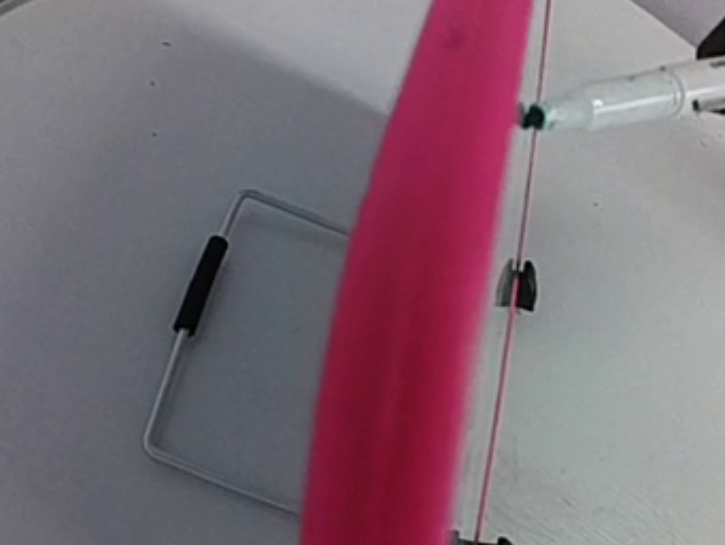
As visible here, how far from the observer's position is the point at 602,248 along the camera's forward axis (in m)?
0.46

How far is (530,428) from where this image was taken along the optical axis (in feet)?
1.18

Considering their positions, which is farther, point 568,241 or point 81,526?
point 568,241

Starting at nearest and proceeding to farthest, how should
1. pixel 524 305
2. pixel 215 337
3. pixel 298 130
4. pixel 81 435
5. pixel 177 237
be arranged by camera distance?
pixel 81 435
pixel 215 337
pixel 177 237
pixel 524 305
pixel 298 130

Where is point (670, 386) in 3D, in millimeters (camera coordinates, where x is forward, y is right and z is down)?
(404, 185, 66)

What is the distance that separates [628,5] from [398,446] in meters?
0.75

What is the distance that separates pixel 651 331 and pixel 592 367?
6.2 centimetres

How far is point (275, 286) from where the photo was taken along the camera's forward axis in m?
0.36

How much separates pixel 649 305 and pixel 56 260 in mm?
351

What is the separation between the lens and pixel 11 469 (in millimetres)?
275

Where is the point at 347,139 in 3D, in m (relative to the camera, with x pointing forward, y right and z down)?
(0.443, -0.010, -0.082)

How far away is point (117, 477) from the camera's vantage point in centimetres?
28.7

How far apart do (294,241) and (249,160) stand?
60 millimetres

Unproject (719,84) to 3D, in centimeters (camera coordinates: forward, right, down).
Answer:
(12.3, 6.7, -3.7)

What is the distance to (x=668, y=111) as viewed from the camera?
12.2cm

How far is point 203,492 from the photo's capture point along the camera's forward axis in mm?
294

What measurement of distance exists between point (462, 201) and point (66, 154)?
36.0 centimetres

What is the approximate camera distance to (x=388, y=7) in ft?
1.80

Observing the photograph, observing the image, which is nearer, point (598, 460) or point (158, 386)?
point (158, 386)

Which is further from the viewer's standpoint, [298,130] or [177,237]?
[298,130]

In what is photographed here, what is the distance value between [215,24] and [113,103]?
0.11 metres

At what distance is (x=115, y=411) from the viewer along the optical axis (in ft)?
0.99

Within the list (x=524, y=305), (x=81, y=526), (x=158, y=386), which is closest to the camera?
(x=81, y=526)
